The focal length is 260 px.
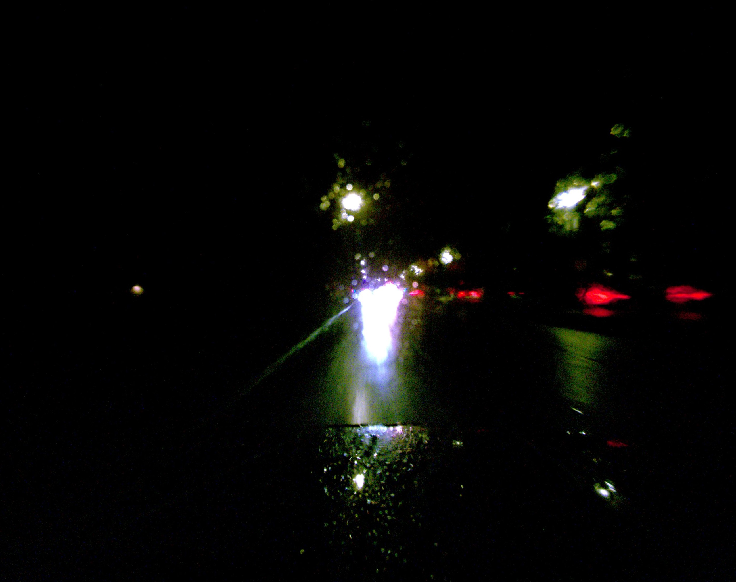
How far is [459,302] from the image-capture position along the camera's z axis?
2380 cm

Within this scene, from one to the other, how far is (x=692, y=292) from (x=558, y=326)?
3504mm

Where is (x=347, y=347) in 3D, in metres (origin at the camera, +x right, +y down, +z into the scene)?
(-0.67, 1.62, 7.80)

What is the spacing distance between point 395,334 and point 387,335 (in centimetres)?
33

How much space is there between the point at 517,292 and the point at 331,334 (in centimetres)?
3028

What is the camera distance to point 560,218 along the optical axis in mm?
39058

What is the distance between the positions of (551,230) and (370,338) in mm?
44715

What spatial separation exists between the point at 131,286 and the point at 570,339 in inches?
1687

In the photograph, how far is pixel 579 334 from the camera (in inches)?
332

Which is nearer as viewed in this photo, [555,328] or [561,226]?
[555,328]

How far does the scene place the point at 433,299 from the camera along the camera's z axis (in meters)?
31.6

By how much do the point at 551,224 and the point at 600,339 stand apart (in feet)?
138

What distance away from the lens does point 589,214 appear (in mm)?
34060

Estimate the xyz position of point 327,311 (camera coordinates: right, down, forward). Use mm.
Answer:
(-3418, 1443, 21225)

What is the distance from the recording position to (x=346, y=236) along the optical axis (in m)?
22.2

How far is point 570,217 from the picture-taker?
37.1 m

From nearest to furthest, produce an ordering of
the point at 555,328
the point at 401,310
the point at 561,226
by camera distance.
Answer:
the point at 555,328, the point at 401,310, the point at 561,226

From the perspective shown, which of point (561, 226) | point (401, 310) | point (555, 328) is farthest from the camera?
point (561, 226)

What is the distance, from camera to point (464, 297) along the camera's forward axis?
34563 mm

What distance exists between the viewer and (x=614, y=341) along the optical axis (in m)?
7.22

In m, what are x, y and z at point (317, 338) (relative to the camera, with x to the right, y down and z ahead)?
(-1.93, 1.66, 9.62)
